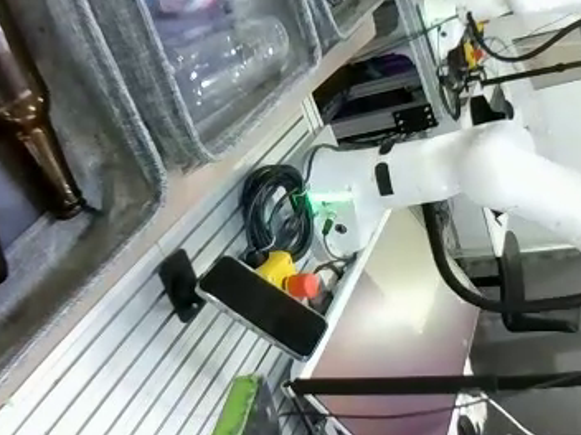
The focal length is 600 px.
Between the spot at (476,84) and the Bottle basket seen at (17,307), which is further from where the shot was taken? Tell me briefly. The spot at (476,84) is the more distant one.
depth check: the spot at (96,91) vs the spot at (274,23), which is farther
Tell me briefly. The spot at (274,23) is the farther one.
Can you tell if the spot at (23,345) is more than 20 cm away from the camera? Yep
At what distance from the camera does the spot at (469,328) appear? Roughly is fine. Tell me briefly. It's 136 cm away.
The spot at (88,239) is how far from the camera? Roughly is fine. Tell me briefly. Somewhere near 45 cm.
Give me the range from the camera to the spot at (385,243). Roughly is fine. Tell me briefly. I'd estimate 124 cm.
